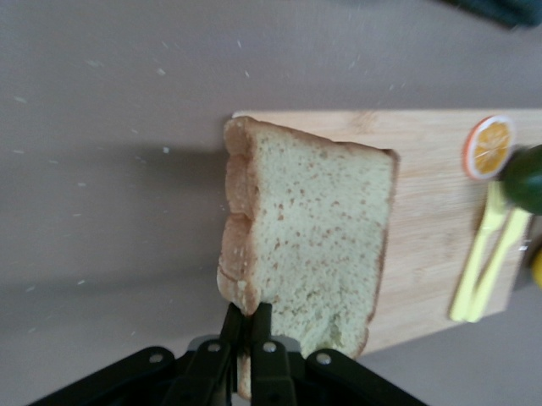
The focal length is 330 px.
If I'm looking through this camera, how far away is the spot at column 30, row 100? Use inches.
7.2 in

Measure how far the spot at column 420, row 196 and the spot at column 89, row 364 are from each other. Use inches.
11.8 in

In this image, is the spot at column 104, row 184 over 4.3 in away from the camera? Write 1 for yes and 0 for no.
1

